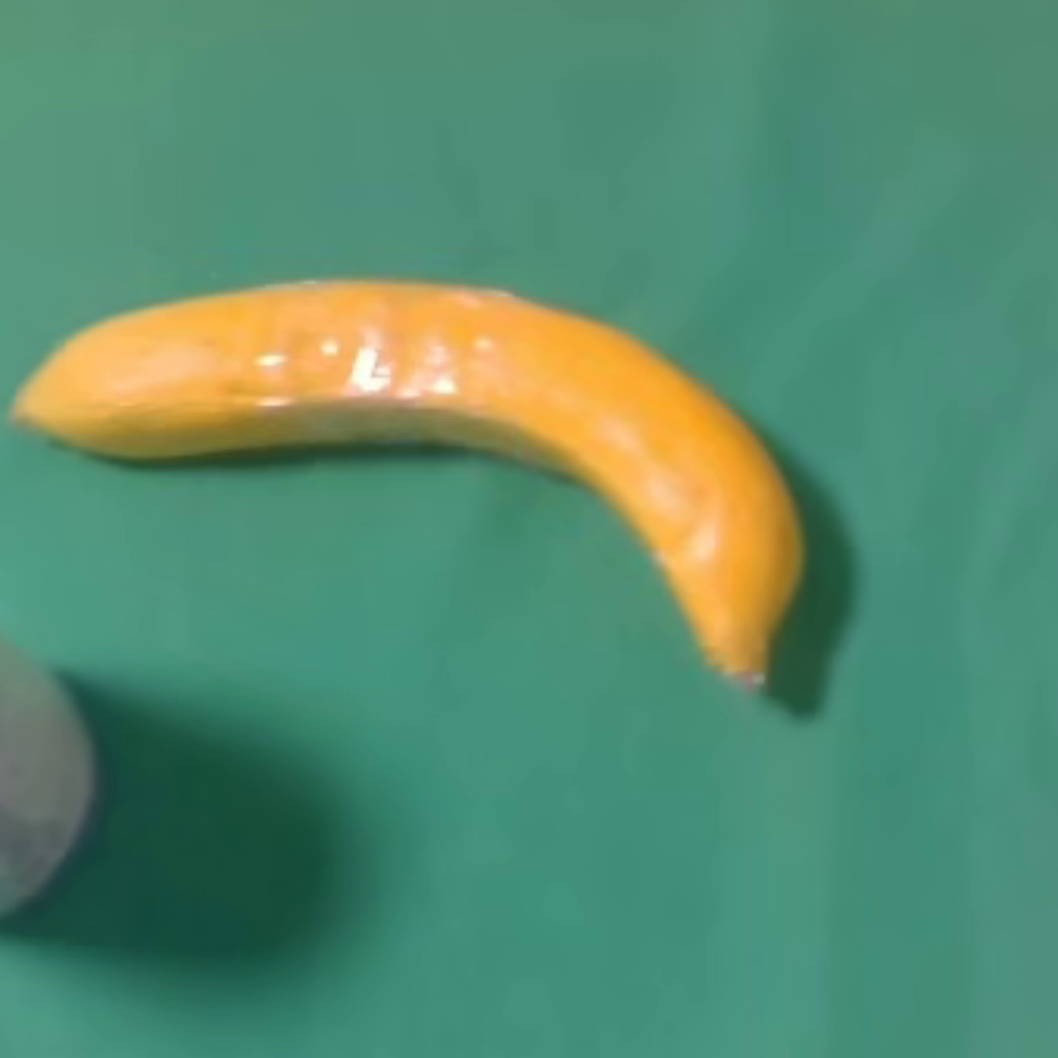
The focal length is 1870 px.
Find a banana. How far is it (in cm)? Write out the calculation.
Position in the image: (326, 360)
Edges: (129, 312), (801, 547)
Size in the image = √((801 - 129)² + (547 - 312)²) = 712 px
Actual size ≈ 15.9 cm
Distance from the camera = focal length × actual size / size in the image = 1870 × 15.9 / 712 = 41.8 cm
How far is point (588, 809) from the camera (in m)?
0.408
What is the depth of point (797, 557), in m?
0.390
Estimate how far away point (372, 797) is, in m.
0.418
